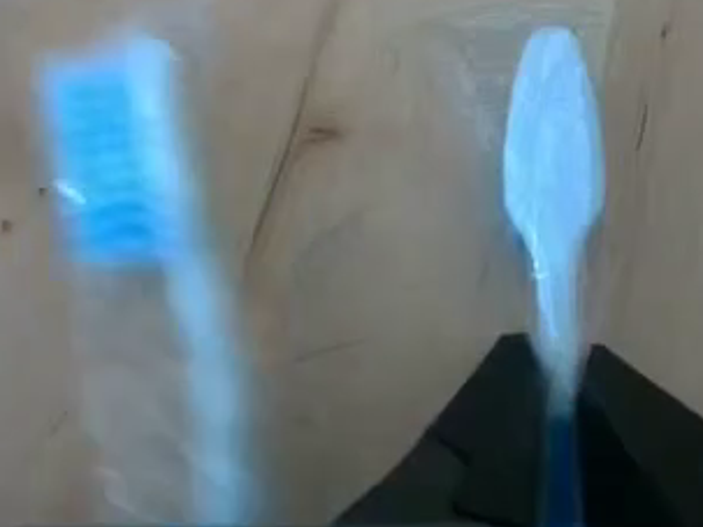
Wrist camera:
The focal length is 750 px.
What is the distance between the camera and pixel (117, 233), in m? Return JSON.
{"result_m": 0.099}

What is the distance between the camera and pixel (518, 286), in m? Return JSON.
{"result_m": 0.099}

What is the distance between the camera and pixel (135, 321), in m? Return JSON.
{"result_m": 0.098}

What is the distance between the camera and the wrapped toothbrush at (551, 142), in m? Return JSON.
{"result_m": 0.102}

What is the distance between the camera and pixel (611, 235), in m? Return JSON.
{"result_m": 0.100}

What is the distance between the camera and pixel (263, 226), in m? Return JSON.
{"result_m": 0.100}

